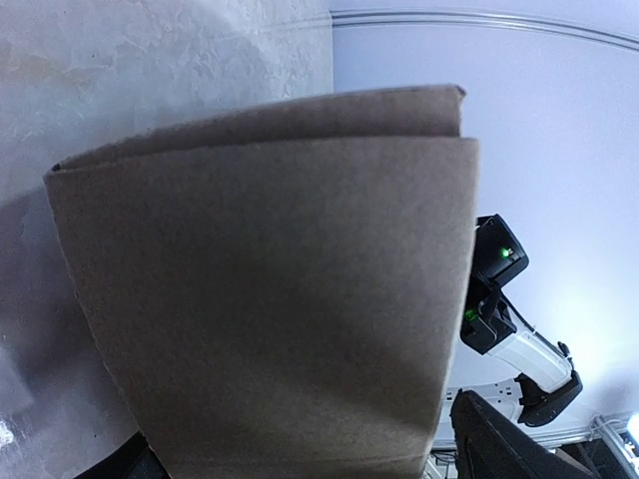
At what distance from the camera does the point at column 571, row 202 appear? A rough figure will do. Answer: The point at column 571, row 202 sits about 25 inches away.
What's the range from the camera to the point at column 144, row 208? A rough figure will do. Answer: Close to 2 inches.
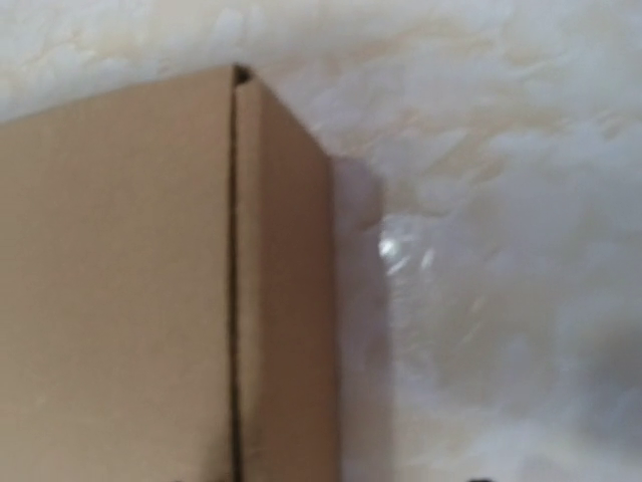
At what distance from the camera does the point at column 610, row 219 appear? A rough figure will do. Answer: The point at column 610, row 219 sits about 5 inches away.
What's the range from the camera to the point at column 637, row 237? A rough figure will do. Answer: Close to 5 inches.
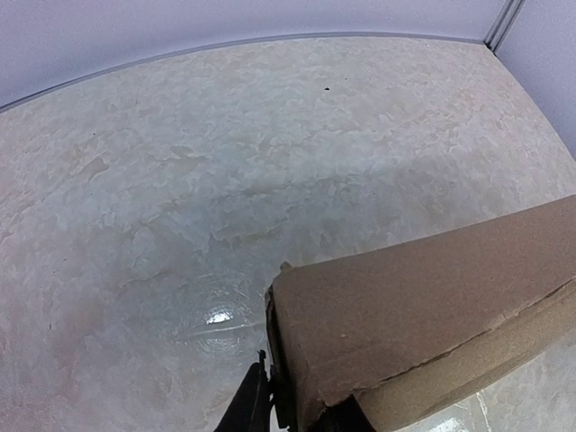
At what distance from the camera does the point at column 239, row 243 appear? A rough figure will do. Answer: The point at column 239, row 243 sits about 12 inches away.
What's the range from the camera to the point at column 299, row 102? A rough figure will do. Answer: Close to 16 inches.
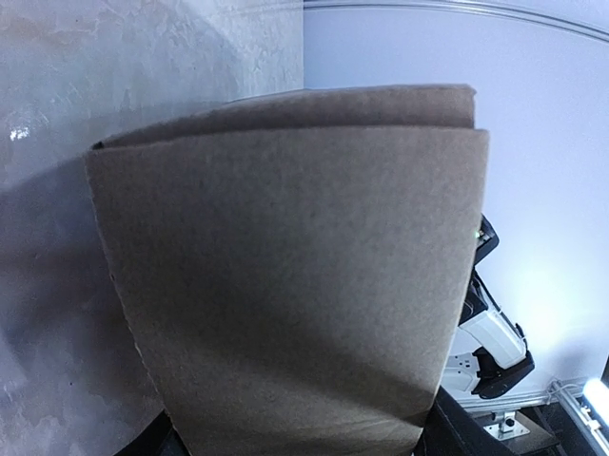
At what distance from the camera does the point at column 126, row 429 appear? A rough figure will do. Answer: The point at column 126, row 429 sits about 5 inches away.
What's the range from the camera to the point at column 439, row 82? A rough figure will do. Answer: Close to 26 inches.
